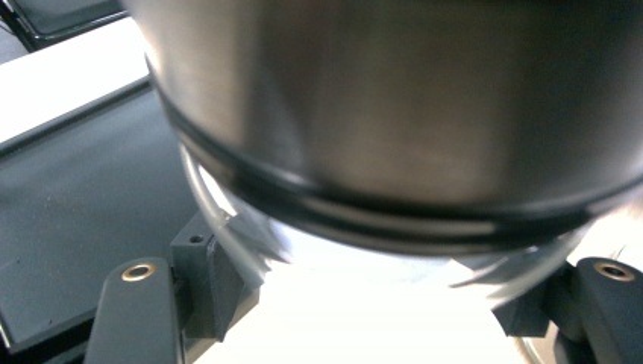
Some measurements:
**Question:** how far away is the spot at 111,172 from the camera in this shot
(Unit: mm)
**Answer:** Approx. 228 millimeters.

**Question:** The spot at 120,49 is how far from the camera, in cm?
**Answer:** Approx. 30.8 centimeters.

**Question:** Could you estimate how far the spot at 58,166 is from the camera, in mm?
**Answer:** Approx. 229 millimeters.

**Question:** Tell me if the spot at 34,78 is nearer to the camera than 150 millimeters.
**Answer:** No.

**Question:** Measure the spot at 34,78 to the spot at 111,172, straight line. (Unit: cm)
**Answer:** Approx. 13.9 centimeters.

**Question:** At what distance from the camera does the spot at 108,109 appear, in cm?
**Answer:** Approx. 26.0 centimeters.

